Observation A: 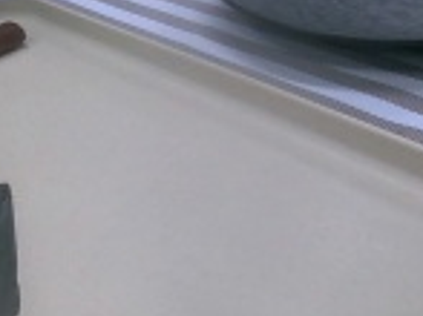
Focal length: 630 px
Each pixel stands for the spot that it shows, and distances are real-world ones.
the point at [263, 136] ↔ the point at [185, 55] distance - 0.064m.
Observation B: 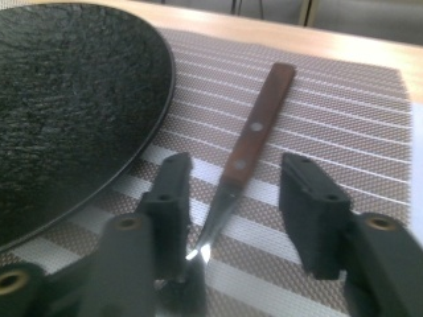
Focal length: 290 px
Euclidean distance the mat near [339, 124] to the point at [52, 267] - 0.161m.
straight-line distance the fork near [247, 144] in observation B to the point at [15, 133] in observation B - 0.129m.
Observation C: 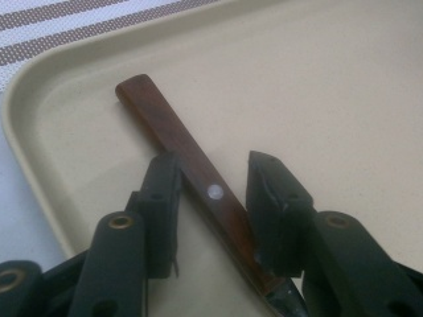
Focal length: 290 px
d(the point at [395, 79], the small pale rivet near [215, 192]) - 0.154m.
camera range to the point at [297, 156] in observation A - 0.237m.
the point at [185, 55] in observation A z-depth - 0.290m.
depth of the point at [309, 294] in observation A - 0.184m.
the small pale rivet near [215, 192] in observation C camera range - 0.095m.
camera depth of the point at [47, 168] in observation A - 0.248m.
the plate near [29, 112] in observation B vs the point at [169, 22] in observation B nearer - The plate near [29, 112] in observation B.
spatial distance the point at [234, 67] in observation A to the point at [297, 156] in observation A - 0.082m.
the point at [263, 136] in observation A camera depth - 0.250m.
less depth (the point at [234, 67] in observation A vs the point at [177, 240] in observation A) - The point at [177, 240] in observation A.
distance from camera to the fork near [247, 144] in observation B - 0.148m.
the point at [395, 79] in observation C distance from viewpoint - 0.185m.
